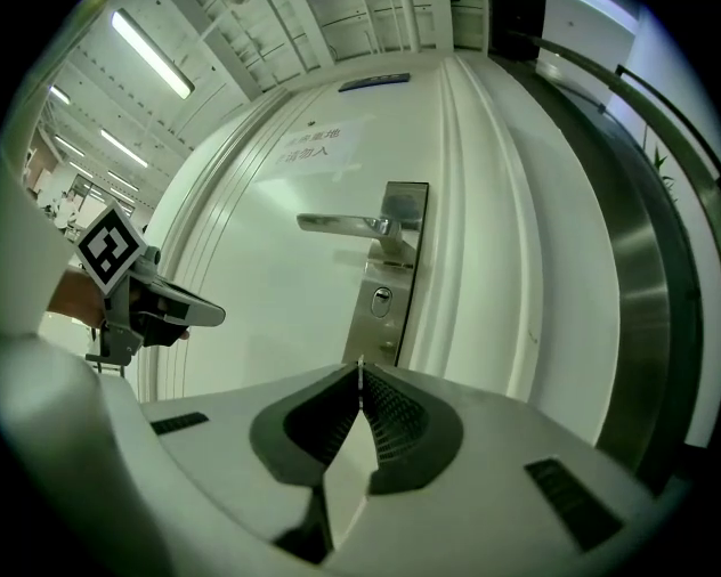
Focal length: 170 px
The distance from the steel lock plate at (377, 334) to the keyhole at (382, 298) is 4.7 cm.
From the door at (268, 167) to the key at (361, 368) it is 58.7 cm.
The real-world distance between the surface at (472, 363) and the lever handle at (343, 222) is approximately 20.7 cm.
